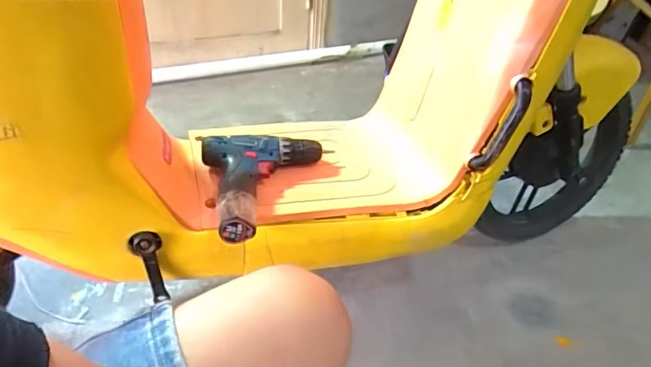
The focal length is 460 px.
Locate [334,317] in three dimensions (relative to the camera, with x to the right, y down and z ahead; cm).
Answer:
(0.6, 9.4, 32.2)

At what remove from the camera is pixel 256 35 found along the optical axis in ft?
4.58

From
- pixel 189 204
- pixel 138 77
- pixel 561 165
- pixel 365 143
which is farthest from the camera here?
pixel 561 165

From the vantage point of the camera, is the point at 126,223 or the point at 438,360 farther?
the point at 438,360

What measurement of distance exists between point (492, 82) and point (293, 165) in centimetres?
32.6

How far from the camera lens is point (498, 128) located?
638 millimetres

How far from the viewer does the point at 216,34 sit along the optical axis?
1358 mm

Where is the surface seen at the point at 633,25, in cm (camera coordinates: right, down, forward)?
(117.7, -60.5, 175.4)

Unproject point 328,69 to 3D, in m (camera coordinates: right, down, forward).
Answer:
(0.010, -0.373, 1.507)

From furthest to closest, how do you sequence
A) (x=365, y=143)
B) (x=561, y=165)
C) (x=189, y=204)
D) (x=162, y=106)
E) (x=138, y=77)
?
(x=162, y=106)
(x=561, y=165)
(x=365, y=143)
(x=189, y=204)
(x=138, y=77)

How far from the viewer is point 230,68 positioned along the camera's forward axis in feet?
4.43

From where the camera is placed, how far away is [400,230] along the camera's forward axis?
69.3 centimetres

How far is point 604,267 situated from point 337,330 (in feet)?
3.01

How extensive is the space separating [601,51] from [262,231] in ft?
1.97

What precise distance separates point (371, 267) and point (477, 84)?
0.41 m

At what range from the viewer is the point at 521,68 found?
0.60 m

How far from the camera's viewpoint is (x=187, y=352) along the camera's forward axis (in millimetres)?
308

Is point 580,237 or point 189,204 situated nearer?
point 189,204

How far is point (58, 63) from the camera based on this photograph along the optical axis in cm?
44.6

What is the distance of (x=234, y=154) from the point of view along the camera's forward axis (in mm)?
674

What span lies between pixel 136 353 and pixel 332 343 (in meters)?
0.14

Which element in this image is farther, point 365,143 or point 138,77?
point 365,143

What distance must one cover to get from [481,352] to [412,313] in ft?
0.45
